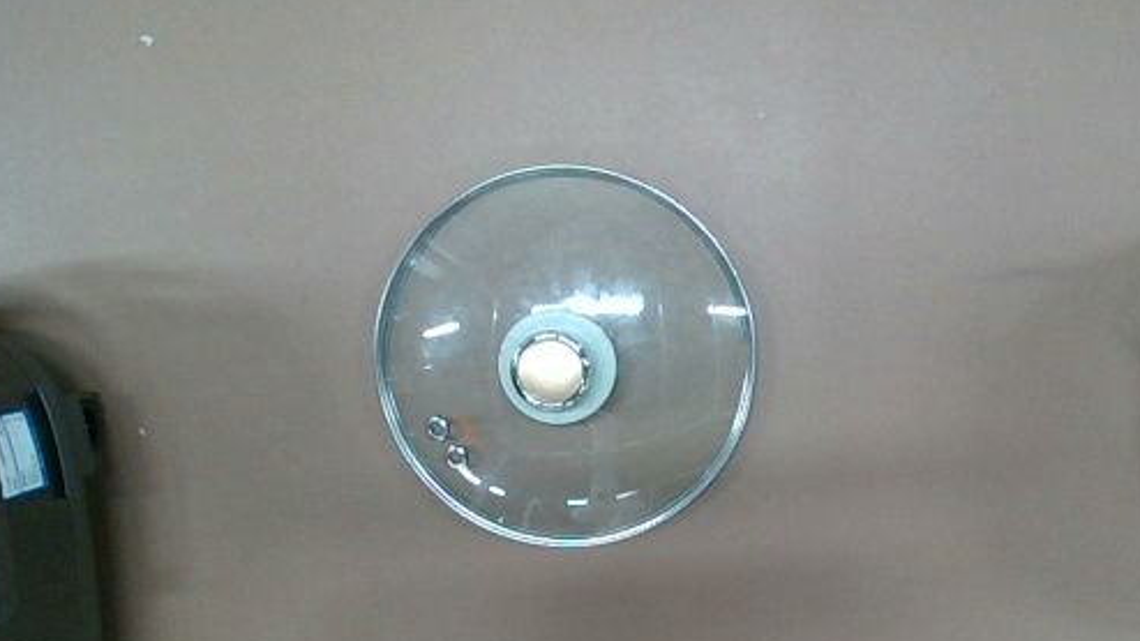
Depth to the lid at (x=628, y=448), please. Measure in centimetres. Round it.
approx. 57 centimetres
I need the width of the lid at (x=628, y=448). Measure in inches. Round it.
approx. 9 inches
